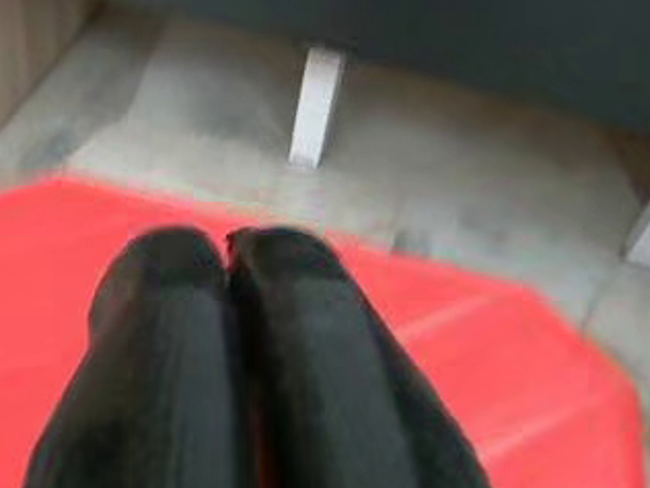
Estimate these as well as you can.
> Distance of the spot at pixel <155, 52> from the lens? Round it.
114 centimetres
> depth of the spot at pixel <480, 330>
Round it.
31 centimetres
> Give me the depth of the spot at pixel <636, 270>. Round it.
98 centimetres
> Where along the depth axis is the spot at pixel <21, 299>, counting from the camera? Round it.
28 centimetres
> What's the range from the camera to the spot at pixel <507, 408>? Round it.
29 centimetres
> the spot at pixel <297, 340> or the spot at pixel <319, 66> nearer to camera
The spot at pixel <297, 340>
> What's the as-the-crow-flies distance from the spot at pixel <507, 408> to the spot at pixel <21, 299>? Round it.
17 centimetres
